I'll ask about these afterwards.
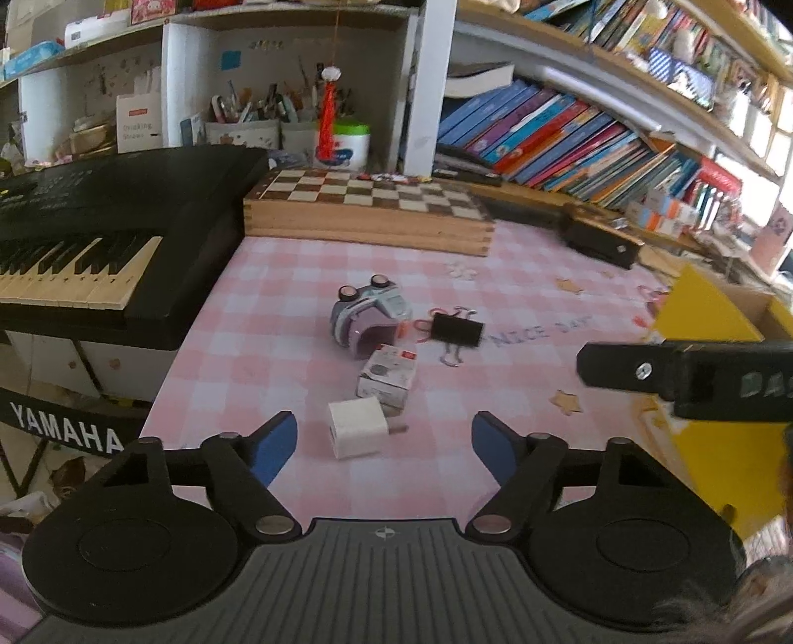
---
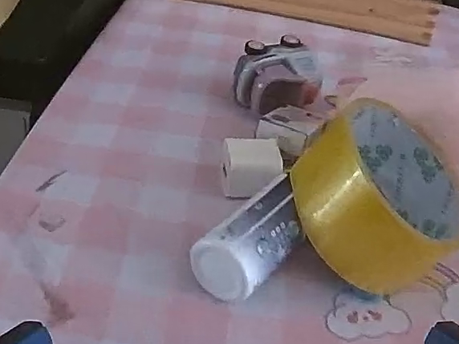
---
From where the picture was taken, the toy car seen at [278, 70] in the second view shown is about 0.378 meters away.
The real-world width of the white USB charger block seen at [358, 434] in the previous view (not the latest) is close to 0.031 meters.
